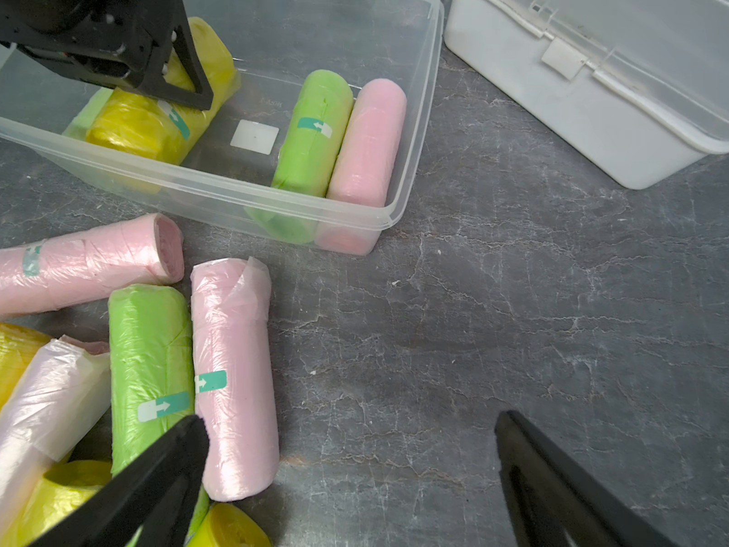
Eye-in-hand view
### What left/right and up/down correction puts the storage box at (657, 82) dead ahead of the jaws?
right: 22.8 centimeters / up: 10.0 centimeters

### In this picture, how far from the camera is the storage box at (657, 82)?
22.7 centimeters

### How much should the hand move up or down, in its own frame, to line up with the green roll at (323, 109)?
up: 8.3 centimeters

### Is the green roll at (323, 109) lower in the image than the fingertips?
no

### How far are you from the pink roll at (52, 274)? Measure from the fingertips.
24.1 centimeters

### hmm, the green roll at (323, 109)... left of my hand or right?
left

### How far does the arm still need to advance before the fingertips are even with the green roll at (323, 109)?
21.8 centimeters

